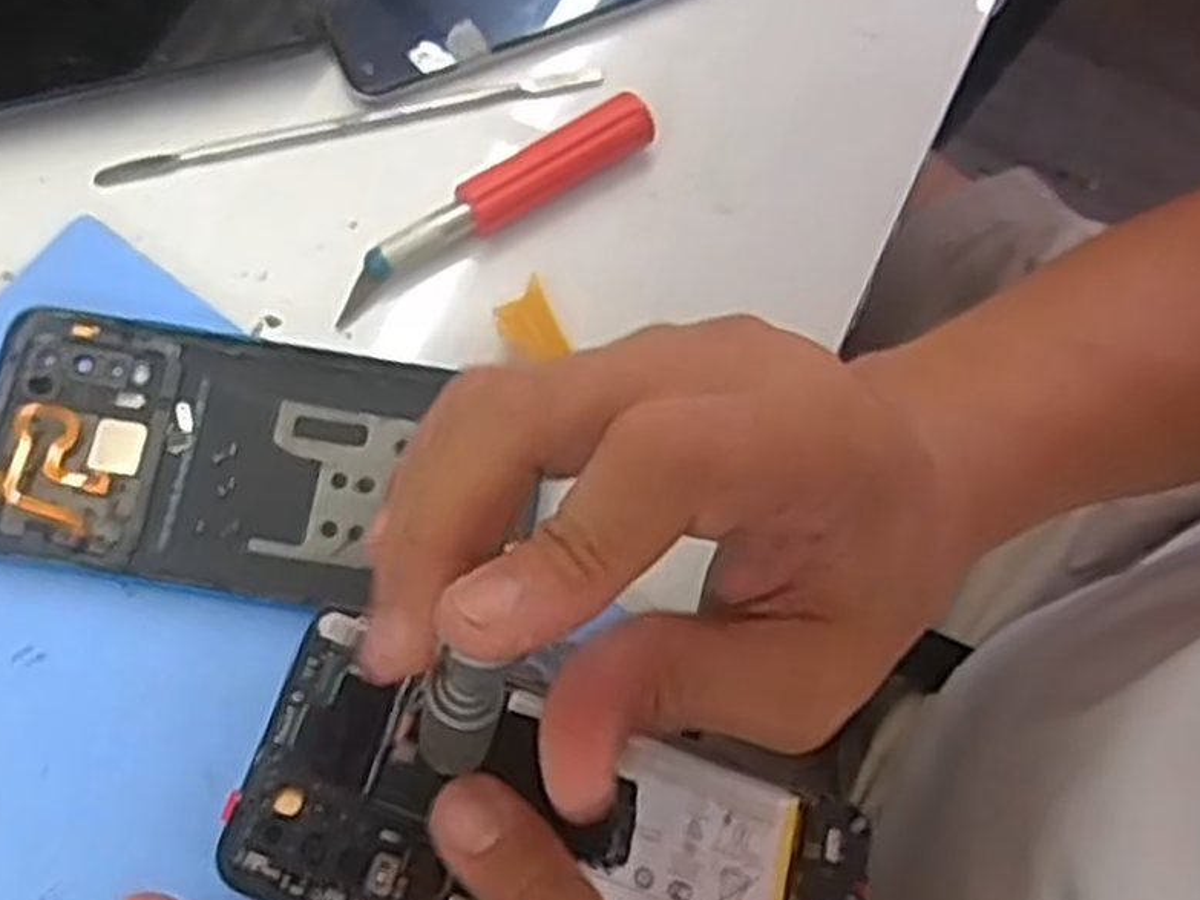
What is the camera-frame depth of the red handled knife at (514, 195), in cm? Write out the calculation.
Opposite edges: (350, 292), (651, 111)
Real size across the line of sight ≈ 11.1 cm
Size in pixels = √((651 − 350)² + (292 − 111)²) = 351 px
Focal length ≈ 1220 px
Distance = focal length × real size / size in pixels = 1220 × 11.1 / 351 = 38.6 cm
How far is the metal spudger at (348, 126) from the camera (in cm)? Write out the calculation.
Opposite edges: (93, 177), (602, 74)
Real size across the line of sight ≈ 17.1 cm
Size in pixels = √((602 − 93)² + (177 − 74)²) = 519 px
Distance = focal length × real size / size in pixels = 1220 × 17.1 / 519 = 40.2 cm
